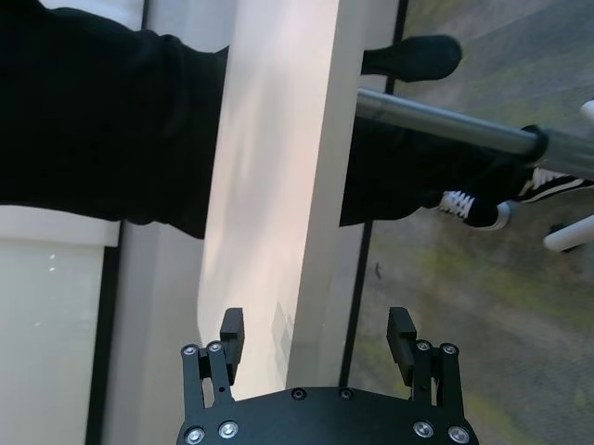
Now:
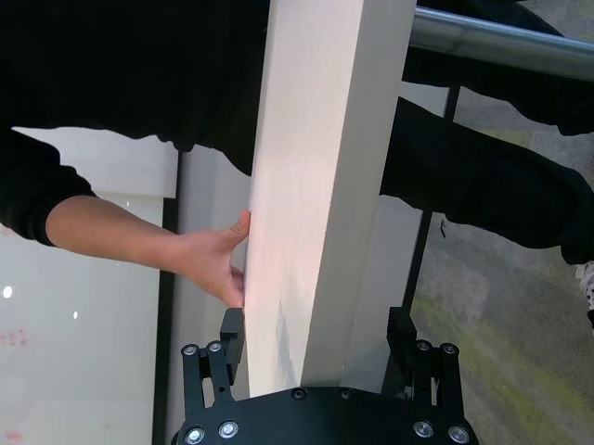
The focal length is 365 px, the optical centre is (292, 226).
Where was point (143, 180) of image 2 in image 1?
[82, 228]
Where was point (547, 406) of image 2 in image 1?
[478, 429]
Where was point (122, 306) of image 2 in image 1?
[49, 366]
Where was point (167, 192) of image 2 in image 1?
[109, 240]
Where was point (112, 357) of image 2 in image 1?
[32, 428]
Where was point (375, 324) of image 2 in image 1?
[320, 368]
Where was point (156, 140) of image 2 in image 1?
hidden
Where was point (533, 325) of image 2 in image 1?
[460, 354]
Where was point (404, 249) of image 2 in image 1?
[343, 293]
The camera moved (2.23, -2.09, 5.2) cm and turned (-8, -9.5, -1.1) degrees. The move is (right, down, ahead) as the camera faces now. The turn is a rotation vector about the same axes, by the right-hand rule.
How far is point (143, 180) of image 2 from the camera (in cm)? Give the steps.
Match in image 1: (82, 228)
Lens distortion: small
With the camera's turn undone = (82, 228) rotated by (8, 9.5, 1.1) degrees = (155, 175)
Parallax in x = 155 - 143 = 12 px
Pixels from centre = 155 - 292 = -137 px
Depth = (focal length × move right - pixels from centre × move ahead) / parallax = (365 × 2.23 - (-137) × 5.2) / 12 = (813.95 - (-712.4)) / 12 = 1526.35 / 12 = 127.2 cm
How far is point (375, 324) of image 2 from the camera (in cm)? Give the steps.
Match in image 1: (320, 368)
Lens distortion: small
With the camera's turn undone = (320, 368) rotated by (8, 9.5, 1.1) degrees = (377, 316)
Parallax in y = 316 - 324 = -8 px, too small to triangulate
Depth by eye ≈ 170.1 cm
